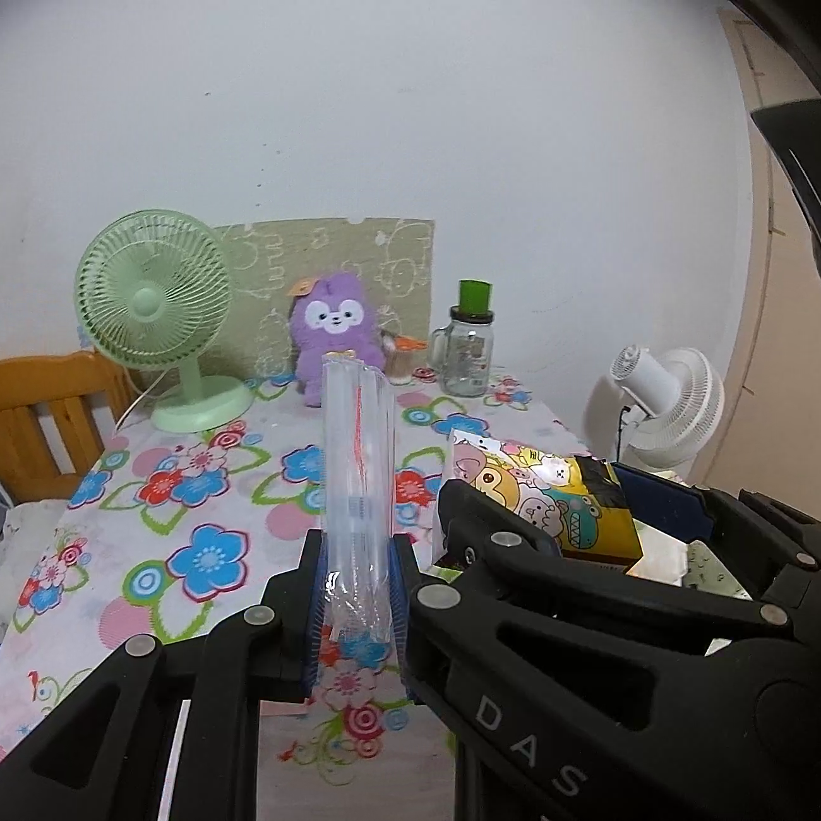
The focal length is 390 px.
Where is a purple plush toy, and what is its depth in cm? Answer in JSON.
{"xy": [334, 317], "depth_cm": 58.4}
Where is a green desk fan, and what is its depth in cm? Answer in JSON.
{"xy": [151, 278], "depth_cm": 38.4}
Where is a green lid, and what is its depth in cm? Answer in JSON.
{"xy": [474, 295], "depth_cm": 54.7}
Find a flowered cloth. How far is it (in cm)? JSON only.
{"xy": [176, 531], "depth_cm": 37.4}
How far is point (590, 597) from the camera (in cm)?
5.6
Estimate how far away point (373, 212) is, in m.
0.58
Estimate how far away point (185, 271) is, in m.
0.40
